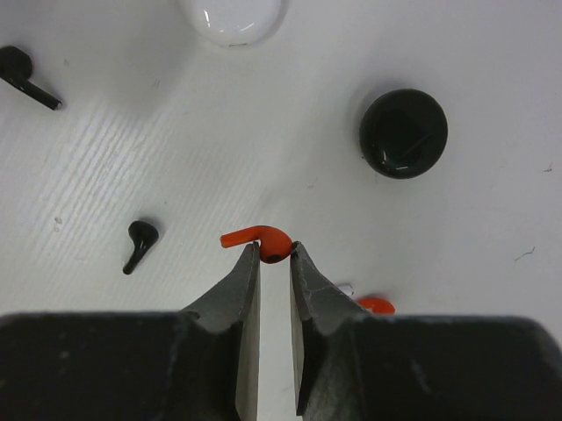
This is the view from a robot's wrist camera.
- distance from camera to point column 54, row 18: 16.2 cm.
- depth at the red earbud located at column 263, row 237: 14.3 cm.
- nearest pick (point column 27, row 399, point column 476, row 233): Point column 27, row 399.
